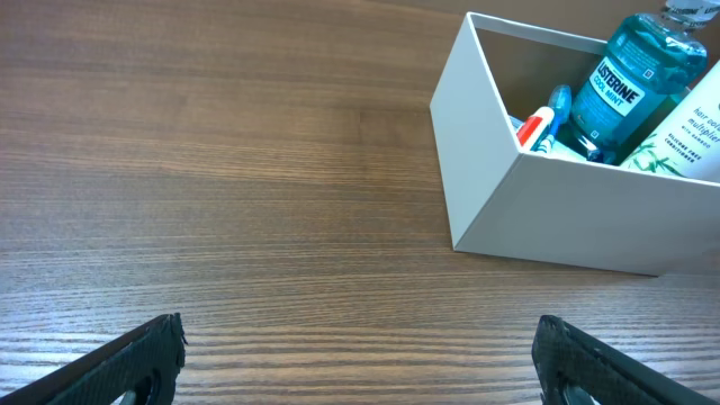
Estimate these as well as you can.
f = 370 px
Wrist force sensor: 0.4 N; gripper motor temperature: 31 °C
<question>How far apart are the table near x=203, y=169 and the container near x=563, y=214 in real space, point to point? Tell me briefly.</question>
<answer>~10.3 inches</answer>
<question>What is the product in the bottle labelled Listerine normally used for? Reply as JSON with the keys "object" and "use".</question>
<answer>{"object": "mouthwash", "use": "rinsing the mouth and freshening breath"}</answer>
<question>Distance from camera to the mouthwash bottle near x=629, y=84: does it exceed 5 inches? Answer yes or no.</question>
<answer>yes</answer>
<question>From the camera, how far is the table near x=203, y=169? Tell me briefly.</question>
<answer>Maybe 11.2 inches.</answer>
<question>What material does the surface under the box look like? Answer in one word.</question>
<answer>Wood</answer>
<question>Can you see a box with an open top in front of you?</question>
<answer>Yes, there is one.</answer>
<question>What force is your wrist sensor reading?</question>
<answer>It reads 0.4 N.</answer>
